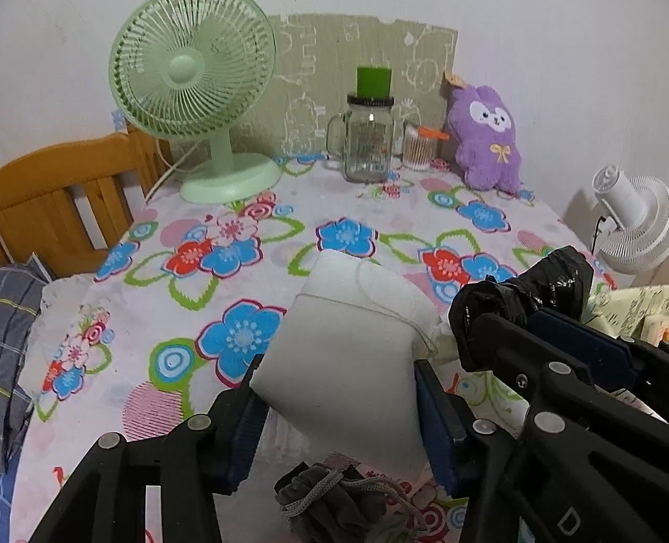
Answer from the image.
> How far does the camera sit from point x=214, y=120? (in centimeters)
34.7 centimetres
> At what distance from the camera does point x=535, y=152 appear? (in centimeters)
60.5 centimetres
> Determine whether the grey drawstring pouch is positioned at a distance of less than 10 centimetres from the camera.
no
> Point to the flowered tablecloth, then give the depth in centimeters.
x=284, y=240, 37.1 centimetres
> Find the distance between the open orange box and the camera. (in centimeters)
not in frame
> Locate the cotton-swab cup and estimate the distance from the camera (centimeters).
x=418, y=145, 51.5 centimetres
